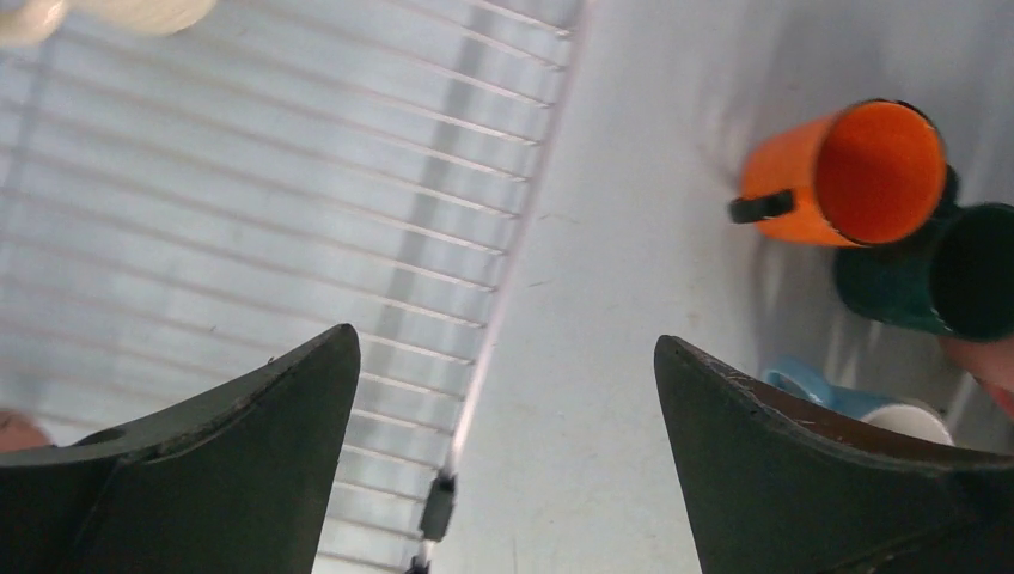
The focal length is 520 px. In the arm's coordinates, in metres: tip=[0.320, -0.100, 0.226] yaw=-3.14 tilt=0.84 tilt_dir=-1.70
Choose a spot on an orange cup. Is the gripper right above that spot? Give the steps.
Orange cup: pixel (843, 178)
Where the gripper would land: (463, 298)
Gap right in the picture ≈ 0.272 m
Gap up in the picture ≈ 0.085 m
Picture right, in the arm's axes = (cos(yaw), sin(yaw)) = (cos(-3.14), sin(-3.14)) = (-1.000, -0.002)
Picture up, in the arm's axes = (-sin(yaw), cos(yaw)) = (0.002, -1.000)
Move = gap right × picture right + gap up × picture up = 0.272 × (-1.000, -0.002) + 0.085 × (0.002, -1.000) = (-0.272, -0.086) m
Target = tip + move = (0.320, -0.100) + (-0.272, -0.086) = (0.048, -0.186) m
Length of the move = √((-0.272)² + (-0.086)²) = 0.285 m
Lined up (within 0.02 m)? 0.285 ≥ 0.02, so no
